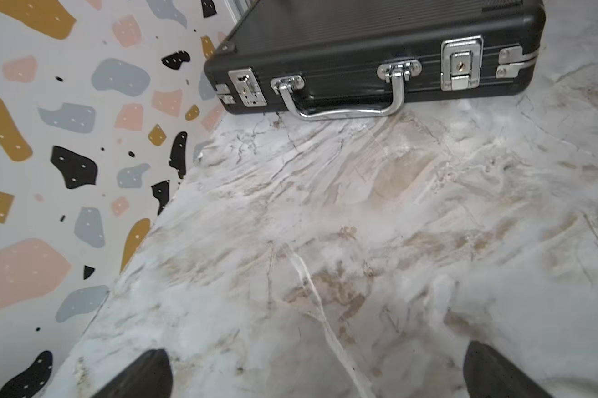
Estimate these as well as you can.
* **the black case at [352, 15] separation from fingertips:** 281 millimetres
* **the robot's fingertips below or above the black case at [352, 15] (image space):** below
